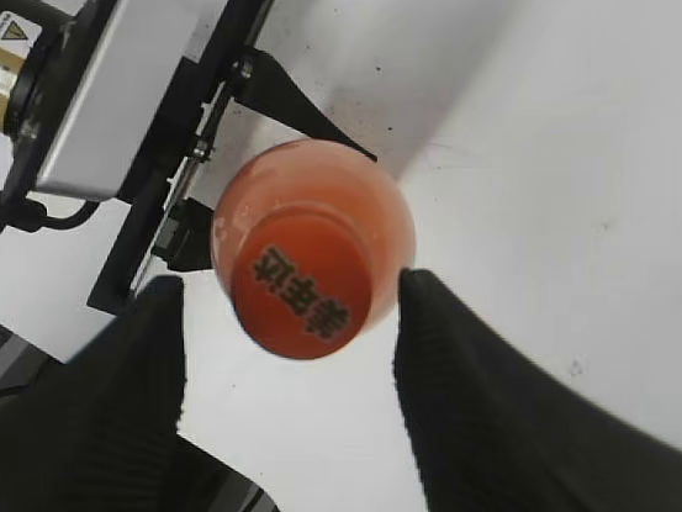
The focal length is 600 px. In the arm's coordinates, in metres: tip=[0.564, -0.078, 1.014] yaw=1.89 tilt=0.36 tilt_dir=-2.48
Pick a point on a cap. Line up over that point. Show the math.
Cap: pixel (302, 286)
Going straight down, the gripper lands at: (293, 316)
Gap right in the image ≈ 0.002 m
Gap up in the image ≈ 0.006 m
Image right, in the arm's axes = (cos(yaw), sin(yaw)) = (cos(1.89), sin(1.89)) = (-0.314, 0.949)
Image up, in the arm's axes = (-sin(yaw), cos(yaw)) = (-0.949, -0.314)
Move = gap right * image right + gap up * image up = 0.002 * (-0.314, 0.949) + 0.006 * (-0.949, -0.314) = (-0.006, 0.000) m
Target = tip + move = (0.564, -0.078) + (-0.006, 0.000) = (0.558, -0.078) m
Length of the move = sqrt((-0.006)^2 + 0.000^2) = 0.006 m
Lined up already (within 0.02 m)? 0.006 < 0.02, so yes
